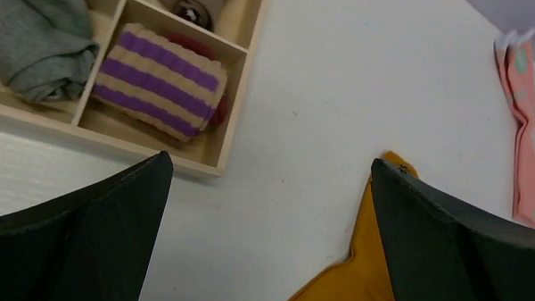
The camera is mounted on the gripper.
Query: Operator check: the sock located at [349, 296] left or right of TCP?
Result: right
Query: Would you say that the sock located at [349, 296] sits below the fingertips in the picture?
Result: yes
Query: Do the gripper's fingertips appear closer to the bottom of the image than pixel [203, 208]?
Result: no
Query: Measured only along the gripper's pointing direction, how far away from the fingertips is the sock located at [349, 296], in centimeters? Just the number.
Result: 1.6
